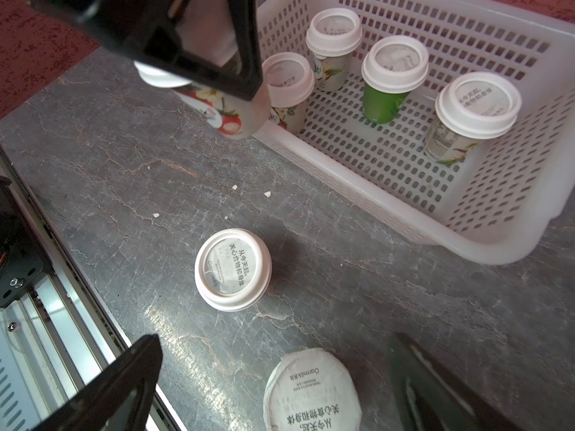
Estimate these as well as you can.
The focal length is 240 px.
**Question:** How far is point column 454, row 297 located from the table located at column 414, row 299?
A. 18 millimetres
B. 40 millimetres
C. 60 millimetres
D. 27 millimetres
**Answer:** B. 40 millimetres

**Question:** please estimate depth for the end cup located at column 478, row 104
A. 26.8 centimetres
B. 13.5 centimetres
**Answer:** A. 26.8 centimetres

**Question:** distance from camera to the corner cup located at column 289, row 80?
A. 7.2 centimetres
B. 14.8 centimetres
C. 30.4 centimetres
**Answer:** C. 30.4 centimetres

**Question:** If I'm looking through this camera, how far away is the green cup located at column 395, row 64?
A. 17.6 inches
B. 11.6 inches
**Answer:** B. 11.6 inches

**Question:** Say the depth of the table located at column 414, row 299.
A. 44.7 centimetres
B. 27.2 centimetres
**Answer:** B. 27.2 centimetres

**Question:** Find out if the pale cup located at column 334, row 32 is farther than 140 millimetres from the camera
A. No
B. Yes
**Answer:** B. Yes

